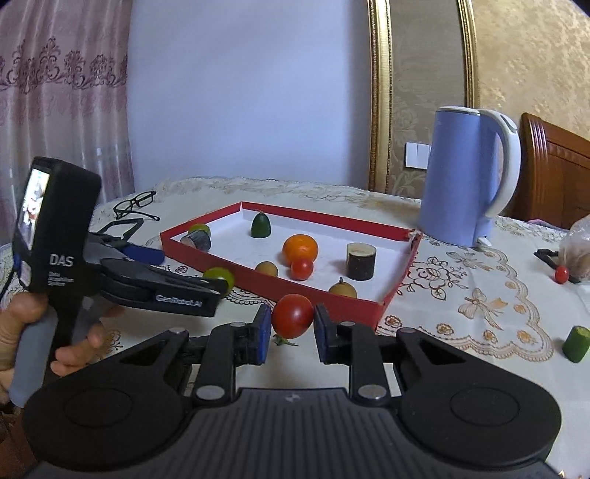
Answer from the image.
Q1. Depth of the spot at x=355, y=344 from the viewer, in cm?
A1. around 8.1 cm

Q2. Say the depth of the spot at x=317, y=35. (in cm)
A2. around 86.0 cm

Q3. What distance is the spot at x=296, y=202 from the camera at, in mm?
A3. around 621 mm

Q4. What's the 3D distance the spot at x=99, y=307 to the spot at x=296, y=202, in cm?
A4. around 50.4 cm

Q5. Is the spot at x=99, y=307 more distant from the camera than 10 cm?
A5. yes

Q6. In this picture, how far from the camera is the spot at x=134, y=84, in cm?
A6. around 110.8 cm

